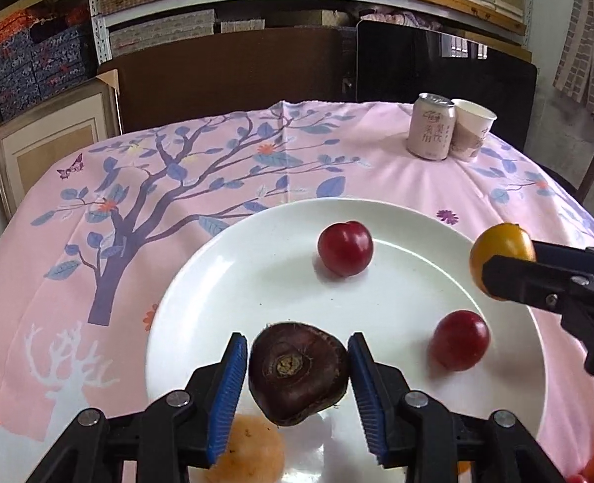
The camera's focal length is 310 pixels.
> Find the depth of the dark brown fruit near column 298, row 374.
Approximately 4.0 inches.
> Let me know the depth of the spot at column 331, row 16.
Roughly 37.3 inches.
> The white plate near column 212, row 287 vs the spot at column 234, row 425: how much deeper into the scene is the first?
The white plate near column 212, row 287 sits 3.3 inches further back.
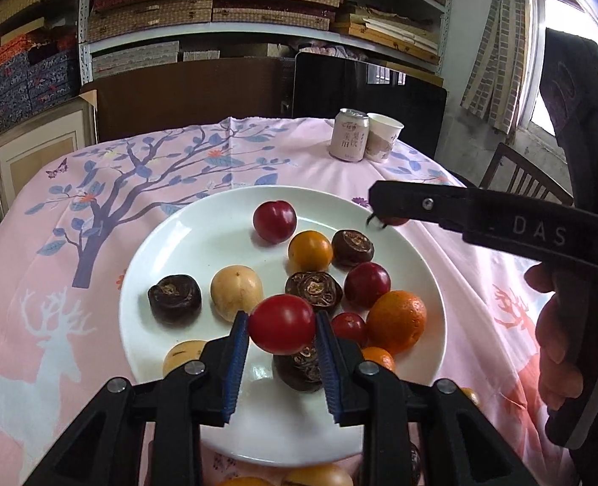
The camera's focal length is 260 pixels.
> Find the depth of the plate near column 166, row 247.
Approximately 8.0 inches.
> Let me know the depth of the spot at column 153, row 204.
Roughly 11.1 inches.
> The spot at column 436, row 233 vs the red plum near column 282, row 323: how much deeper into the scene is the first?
The spot at column 436, row 233 sits 8.4 inches further back.
